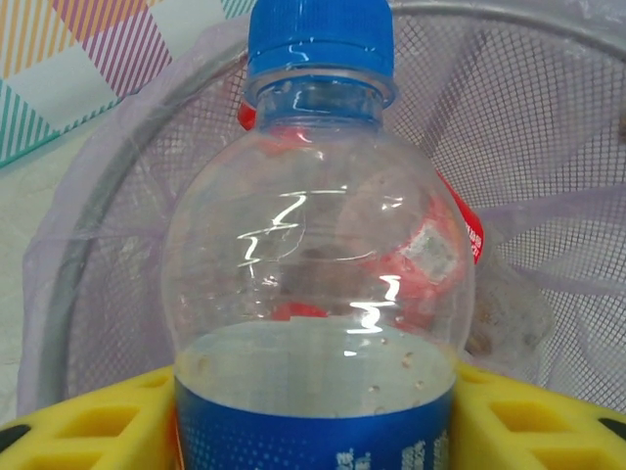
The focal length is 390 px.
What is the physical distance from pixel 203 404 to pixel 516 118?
0.19m

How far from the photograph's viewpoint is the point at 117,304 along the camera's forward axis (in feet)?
0.43

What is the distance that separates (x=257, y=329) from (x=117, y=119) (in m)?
0.10

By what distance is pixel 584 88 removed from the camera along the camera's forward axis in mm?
162

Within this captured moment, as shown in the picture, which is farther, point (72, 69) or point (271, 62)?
point (72, 69)

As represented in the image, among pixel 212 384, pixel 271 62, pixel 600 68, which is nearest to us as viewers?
pixel 212 384

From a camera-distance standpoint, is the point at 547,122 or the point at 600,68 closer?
the point at 600,68

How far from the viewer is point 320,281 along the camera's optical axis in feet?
0.23

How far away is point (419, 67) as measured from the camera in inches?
6.95

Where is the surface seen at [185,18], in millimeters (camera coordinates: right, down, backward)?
(-152, -271, -473)

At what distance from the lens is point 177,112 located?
14.1cm

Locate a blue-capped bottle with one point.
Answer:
(318,246)

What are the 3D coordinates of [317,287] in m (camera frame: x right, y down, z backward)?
(0.002, 0.009, -0.069)

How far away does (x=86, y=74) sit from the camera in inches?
17.89

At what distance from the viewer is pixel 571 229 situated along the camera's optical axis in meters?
0.21

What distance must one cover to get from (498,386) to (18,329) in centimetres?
46.7

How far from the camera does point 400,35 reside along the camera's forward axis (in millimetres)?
164

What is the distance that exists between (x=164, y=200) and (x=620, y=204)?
0.689 feet
